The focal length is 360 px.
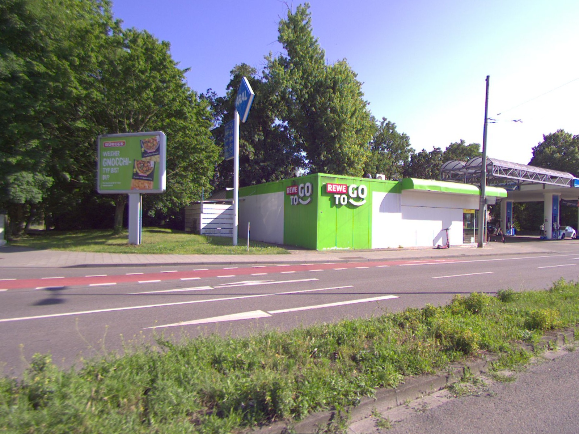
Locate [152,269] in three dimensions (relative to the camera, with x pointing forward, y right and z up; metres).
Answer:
(11.77, -4.43, -1.63)

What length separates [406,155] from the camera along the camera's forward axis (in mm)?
57349

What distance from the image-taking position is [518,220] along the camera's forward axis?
221ft

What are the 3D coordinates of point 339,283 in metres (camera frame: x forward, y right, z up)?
(8.40, 1.20, -1.52)

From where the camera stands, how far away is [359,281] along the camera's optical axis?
8822 mm

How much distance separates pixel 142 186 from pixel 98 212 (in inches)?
921

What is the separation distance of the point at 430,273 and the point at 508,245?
55.4 ft

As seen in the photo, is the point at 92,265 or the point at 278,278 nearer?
the point at 278,278

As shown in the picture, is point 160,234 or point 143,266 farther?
point 160,234

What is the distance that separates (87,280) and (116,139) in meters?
11.0

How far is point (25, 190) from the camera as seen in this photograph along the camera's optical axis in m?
17.2

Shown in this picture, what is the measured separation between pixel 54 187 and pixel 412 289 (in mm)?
24660

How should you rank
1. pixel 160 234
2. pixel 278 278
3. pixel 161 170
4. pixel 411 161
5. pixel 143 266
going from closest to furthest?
pixel 278 278
pixel 143 266
pixel 161 170
pixel 160 234
pixel 411 161

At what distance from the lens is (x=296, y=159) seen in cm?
3726

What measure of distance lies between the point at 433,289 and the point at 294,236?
12.3 metres

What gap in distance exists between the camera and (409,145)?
56.5m

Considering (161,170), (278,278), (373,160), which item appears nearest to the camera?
(278,278)

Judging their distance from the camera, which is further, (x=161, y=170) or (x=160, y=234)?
(x=160, y=234)

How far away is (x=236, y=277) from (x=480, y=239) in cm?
1936

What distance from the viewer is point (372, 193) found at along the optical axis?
19738mm

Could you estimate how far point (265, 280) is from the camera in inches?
363

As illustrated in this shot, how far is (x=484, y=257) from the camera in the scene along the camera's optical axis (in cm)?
1585

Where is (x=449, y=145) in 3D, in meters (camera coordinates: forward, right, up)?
(61.38, 28.08, 11.98)
